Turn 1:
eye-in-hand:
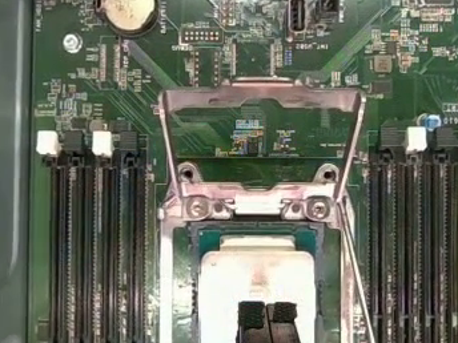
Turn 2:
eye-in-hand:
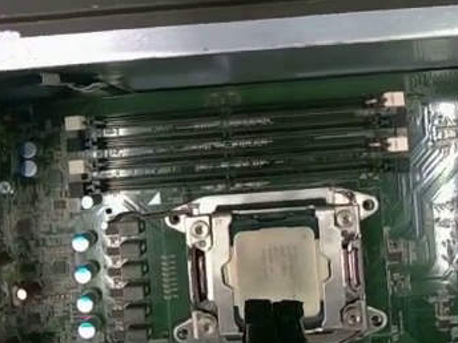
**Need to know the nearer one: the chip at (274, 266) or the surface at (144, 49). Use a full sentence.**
Looking at the chip at (274, 266) and the surface at (144, 49), the camera sits closer to the surface at (144, 49).

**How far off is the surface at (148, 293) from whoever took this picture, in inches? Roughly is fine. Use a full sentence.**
From the viewpoint of this photo, the surface at (148, 293) is 10 in away.

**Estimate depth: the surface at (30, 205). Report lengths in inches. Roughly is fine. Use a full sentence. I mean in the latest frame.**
From where the picture was taken, the surface at (30, 205) is about 10 in away.

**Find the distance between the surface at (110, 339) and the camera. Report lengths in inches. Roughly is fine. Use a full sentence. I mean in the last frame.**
The surface at (110, 339) has a depth from the camera of 10 in.

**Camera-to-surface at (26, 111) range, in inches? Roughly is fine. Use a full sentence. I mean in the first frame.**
The surface at (26, 111) appears at a camera distance of 8 in.

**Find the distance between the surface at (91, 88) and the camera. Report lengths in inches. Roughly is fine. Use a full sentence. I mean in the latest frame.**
From the lens, the surface at (91, 88) is about 9 in away.

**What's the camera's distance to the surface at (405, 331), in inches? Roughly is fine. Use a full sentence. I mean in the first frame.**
The z-distance from the camera to the surface at (405, 331) is 8 in.

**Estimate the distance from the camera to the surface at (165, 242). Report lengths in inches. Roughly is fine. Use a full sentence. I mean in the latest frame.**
The camera sees the surface at (165, 242) at a depth of 10 in.

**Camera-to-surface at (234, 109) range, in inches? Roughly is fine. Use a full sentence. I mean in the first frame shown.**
The range from the camera to the surface at (234, 109) is 8 in.

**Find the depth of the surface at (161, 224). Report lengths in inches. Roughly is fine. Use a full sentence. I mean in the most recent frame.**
The surface at (161, 224) has a depth from the camera of 10 in.

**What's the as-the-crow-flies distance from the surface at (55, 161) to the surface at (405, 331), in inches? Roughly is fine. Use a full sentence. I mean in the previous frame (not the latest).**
A straight line from the surface at (55, 161) to the surface at (405, 331) would be 6 in long.

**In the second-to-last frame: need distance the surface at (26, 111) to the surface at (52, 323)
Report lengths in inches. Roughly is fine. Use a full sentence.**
The actual distance between the surface at (26, 111) and the surface at (52, 323) is close to 3 in.

